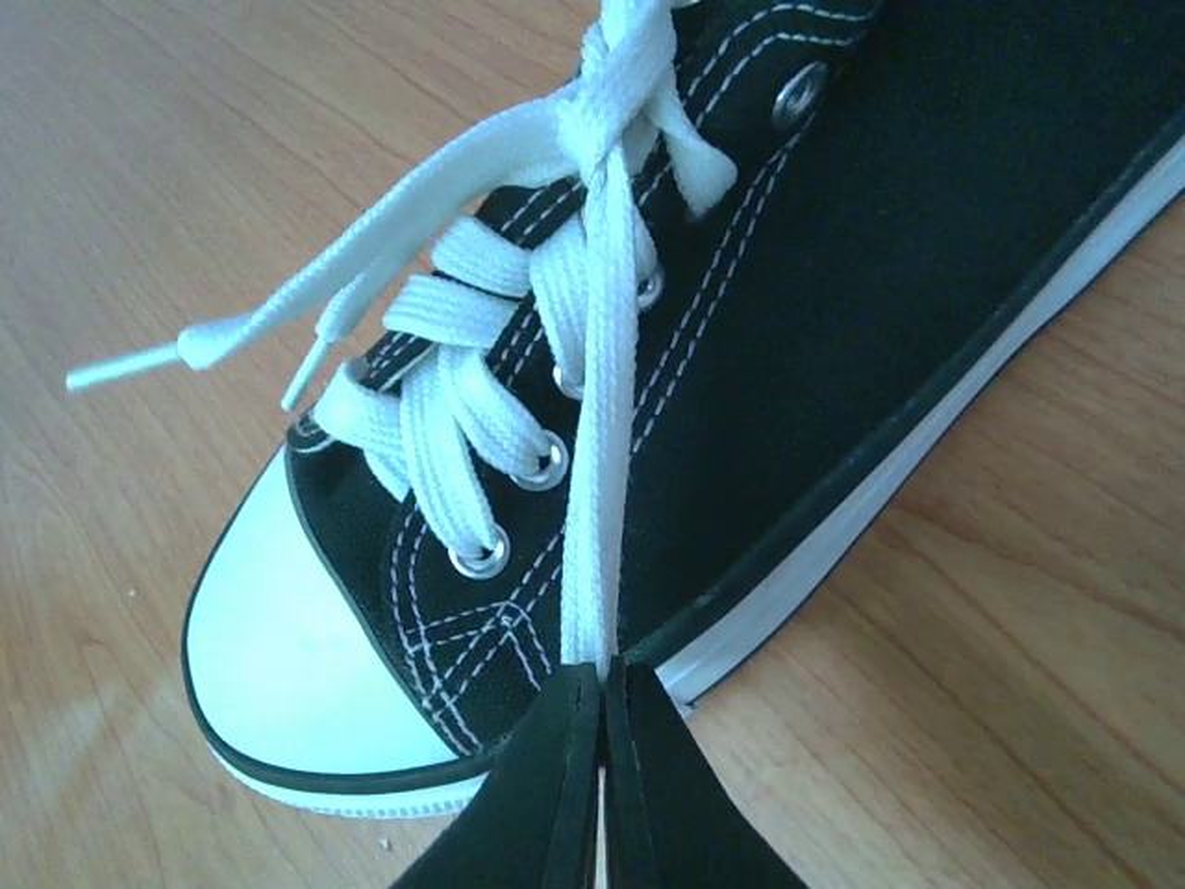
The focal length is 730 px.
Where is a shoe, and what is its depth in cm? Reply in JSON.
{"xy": [932, 167], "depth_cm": 10.1}
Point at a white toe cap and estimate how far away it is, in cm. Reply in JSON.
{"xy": [293, 686], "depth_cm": 12.3}
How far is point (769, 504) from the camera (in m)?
0.106
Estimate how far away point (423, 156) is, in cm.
19.5
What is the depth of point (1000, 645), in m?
0.111
